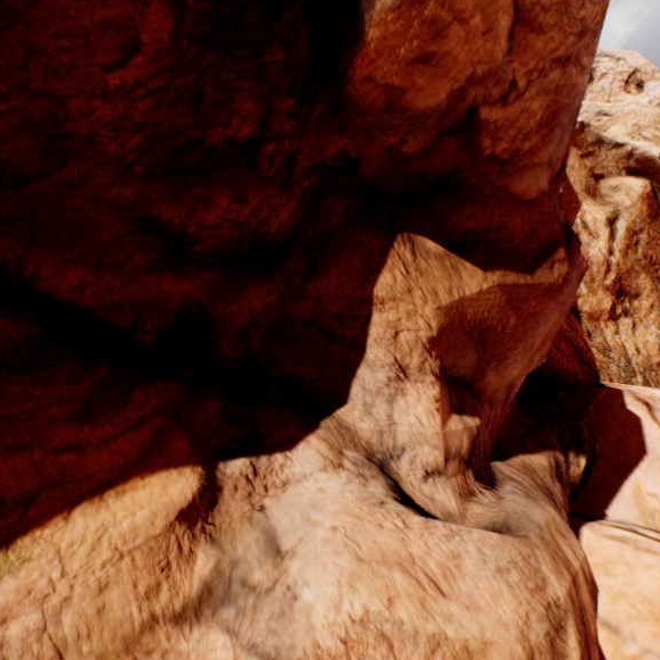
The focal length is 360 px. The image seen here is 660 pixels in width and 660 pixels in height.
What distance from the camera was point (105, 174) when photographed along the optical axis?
9.26ft

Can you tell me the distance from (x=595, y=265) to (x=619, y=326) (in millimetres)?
2419

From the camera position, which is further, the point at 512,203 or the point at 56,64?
the point at 512,203

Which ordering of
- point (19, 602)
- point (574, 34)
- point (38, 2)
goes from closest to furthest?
point (19, 602) → point (38, 2) → point (574, 34)

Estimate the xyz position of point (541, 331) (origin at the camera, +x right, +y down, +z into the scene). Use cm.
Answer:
(263, 1, 460)

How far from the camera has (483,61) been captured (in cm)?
343

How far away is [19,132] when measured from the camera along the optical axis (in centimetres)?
253

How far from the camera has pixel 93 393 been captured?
2333 millimetres

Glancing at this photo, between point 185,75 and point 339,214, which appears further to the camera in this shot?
point 339,214

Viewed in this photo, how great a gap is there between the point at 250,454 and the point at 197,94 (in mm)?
2857

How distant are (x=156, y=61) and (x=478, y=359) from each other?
158 inches

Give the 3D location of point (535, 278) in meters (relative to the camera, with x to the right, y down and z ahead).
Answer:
(2.39, -0.60, 4.30)

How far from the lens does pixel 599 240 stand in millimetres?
12605

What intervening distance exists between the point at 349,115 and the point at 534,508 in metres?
3.92

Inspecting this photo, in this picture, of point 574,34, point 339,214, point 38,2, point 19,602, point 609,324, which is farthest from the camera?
point 609,324

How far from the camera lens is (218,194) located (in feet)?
10.4

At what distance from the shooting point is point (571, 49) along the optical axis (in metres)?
4.19

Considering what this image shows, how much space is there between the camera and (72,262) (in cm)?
270

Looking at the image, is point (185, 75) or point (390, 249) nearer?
point (185, 75)

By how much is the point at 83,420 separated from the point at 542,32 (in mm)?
5407

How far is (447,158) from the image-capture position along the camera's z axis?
3807 millimetres

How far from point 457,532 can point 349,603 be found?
2.87 ft

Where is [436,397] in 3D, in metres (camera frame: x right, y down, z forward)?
(0.97, 0.61, 3.35)
